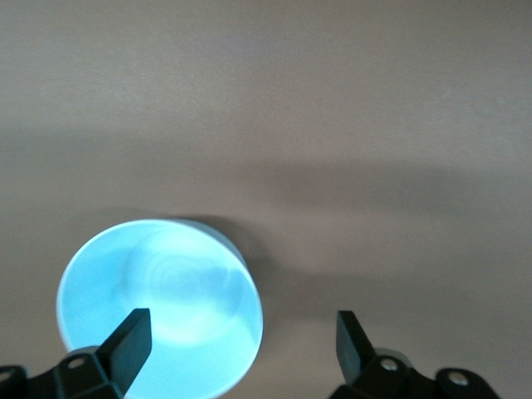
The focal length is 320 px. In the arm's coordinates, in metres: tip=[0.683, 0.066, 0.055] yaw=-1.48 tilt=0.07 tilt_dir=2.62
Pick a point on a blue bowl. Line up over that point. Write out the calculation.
Blue bowl: pixel (174, 268)
Where the gripper would land: (255, 273)
Gap right in the picture: about -0.055 m
Gap up in the picture: about 0.005 m
Picture right, in the arm's axes = (cos(yaw), sin(yaw)) = (cos(-1.48), sin(-1.48)) = (0.091, -0.996)
Picture up, in the arm's axes = (-sin(yaw), cos(yaw)) = (0.996, 0.091)
Move = gap right * picture right + gap up * picture up = -0.055 * (0.091, -0.996) + 0.005 * (0.996, 0.091) = (0.000, 0.055) m
Target = tip + move = (0.683, 0.066) + (0.000, 0.055) = (0.683, 0.121) m
Length of the move = sqrt(0.000^2 + 0.055^2) = 0.055 m
Lined up before the move (within 0.02 m)? 0.055 >= 0.02, so no
